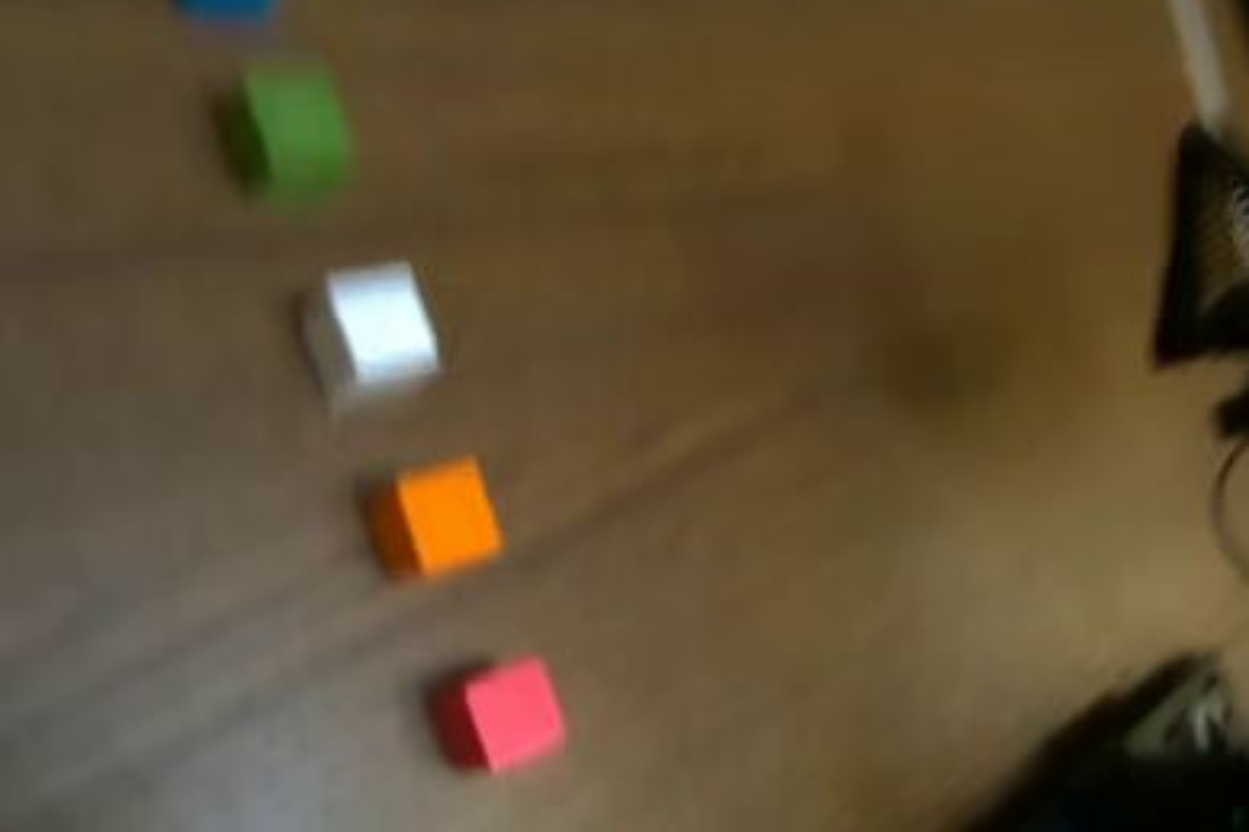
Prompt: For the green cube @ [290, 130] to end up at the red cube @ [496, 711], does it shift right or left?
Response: Right.

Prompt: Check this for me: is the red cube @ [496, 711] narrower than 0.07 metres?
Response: Yes.

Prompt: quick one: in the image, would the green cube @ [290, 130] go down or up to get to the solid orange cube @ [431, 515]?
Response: Down.

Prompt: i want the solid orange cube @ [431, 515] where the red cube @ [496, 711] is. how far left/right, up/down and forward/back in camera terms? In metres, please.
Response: 0.019 metres to the right, then 0.059 metres down, then 0.001 metres forward.

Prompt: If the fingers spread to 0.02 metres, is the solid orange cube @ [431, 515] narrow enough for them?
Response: No.

